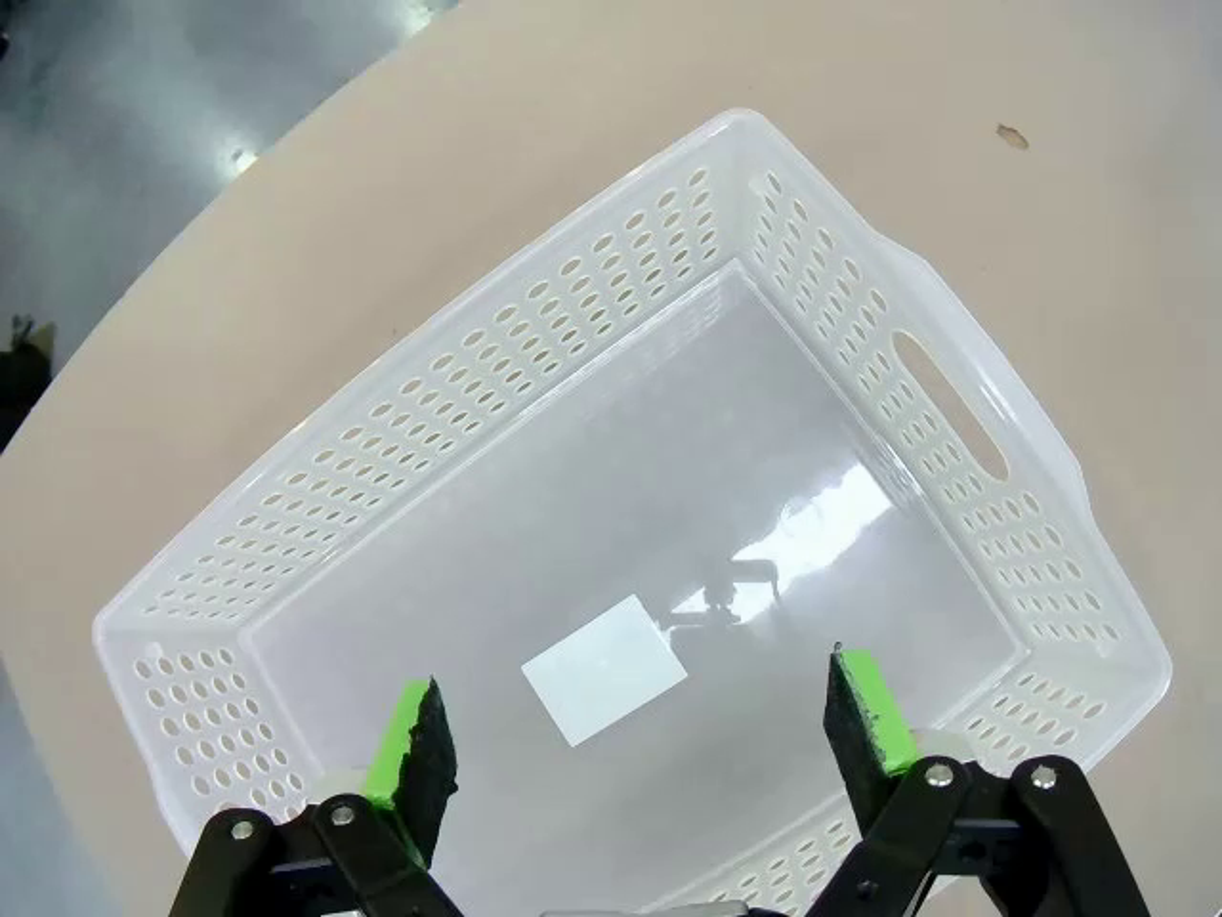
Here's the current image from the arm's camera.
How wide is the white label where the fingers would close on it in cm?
3.6
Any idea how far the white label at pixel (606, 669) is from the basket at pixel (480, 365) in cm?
11.3
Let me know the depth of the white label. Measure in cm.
23.9
